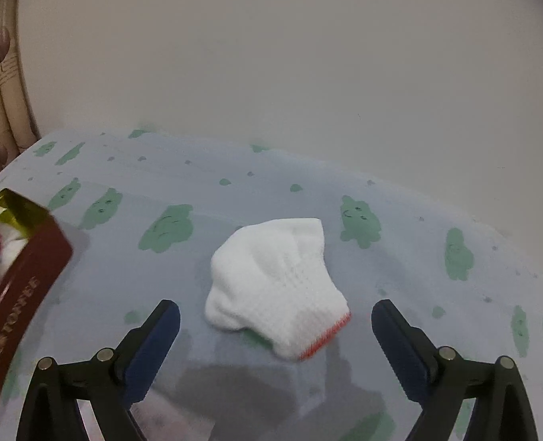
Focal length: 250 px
**Estimate, in the real 3D scene, the distance from the spot at (218, 387) to the white glove located at (273, 281). I need it in m. Reply in plain English.**
The distance separating the spot at (218, 387) and the white glove located at (273, 281) is roughly 0.077 m.

**What's the camera depth reading for the table located at (417, 249) (m)? Reply in plain English.**
Seen from the camera, the table located at (417, 249) lies at a depth of 0.212 m.

**Give me the direct distance from the table located at (417, 249) to the spot at (411, 168). I need it in m. Reply in plain English.**
The direct distance between the table located at (417, 249) and the spot at (411, 168) works out to 0.100 m.

**Given the white glove located at (273, 281) and the spot at (411, 168), return the one closer to the camera. Reply in plain English.**
Out of the white glove located at (273, 281) and the spot at (411, 168), closest to the camera is the white glove located at (273, 281).

**Depth reading at the spot at (218, 387) (m)? Reply in plain English.**
The camera is separated from the spot at (218, 387) by 0.124 m.

**Checking: how far is the spot at (269, 279) from my camera right now (m)? Reply in plain English.**
The depth of the spot at (269, 279) is 0.143 m.

